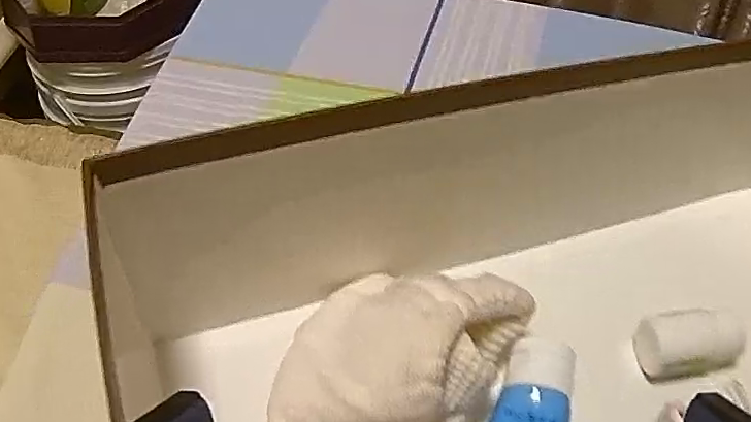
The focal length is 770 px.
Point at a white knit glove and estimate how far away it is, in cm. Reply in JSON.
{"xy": [396, 362], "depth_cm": 27.6}
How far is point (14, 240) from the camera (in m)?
0.673
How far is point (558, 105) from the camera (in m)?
0.300
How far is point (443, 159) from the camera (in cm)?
29.9
